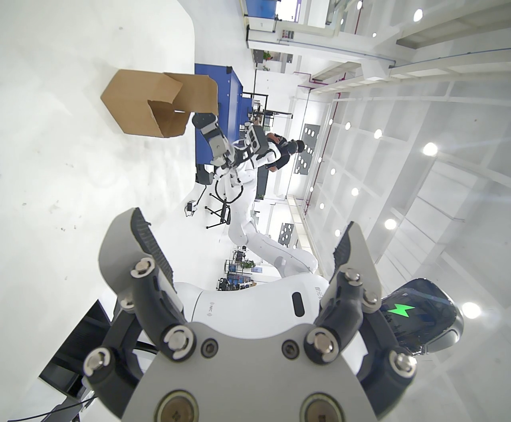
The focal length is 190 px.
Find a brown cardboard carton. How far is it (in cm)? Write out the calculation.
Position in the image: (146, 103)
Endpoints: (157, 136), (161, 73)
Size in pixels = √((161 - 157)² + (136 - 73)²) = 63 px
Physical size ≈ 10.8 cm
Depth = focal length × physical size / size in pixels = 190 × 10.8 / 63 = 32.6 cm
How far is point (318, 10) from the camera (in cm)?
427.0
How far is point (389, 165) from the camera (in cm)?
437.6
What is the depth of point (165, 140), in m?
0.539
